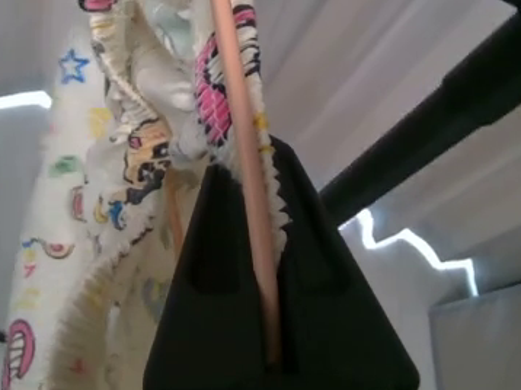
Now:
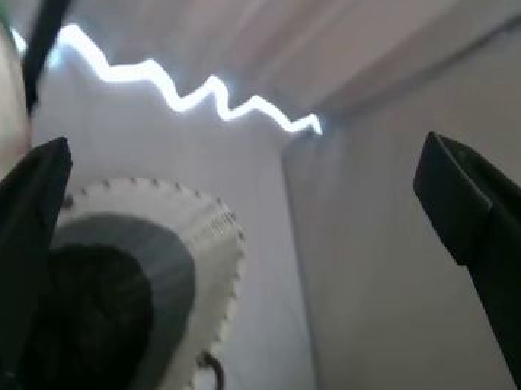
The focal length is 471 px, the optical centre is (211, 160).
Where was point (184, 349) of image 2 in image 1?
out of view
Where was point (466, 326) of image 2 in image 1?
out of view
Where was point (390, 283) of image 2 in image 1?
out of view
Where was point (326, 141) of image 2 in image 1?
[484, 291]
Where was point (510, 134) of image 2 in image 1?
out of view
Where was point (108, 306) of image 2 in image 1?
out of view
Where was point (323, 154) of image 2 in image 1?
[480, 305]
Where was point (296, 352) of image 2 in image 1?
out of view
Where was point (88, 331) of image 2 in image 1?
out of view
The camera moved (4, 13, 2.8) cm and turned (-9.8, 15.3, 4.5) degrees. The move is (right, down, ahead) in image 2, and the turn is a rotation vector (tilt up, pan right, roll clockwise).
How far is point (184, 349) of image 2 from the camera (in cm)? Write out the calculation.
Same point in image 1: out of view, so can't triangulate
Depth by eye ≈ 73.5 cm
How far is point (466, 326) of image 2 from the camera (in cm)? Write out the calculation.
Same point in image 1: out of view, so can't triangulate
Depth by eye ≈ 98.9 cm
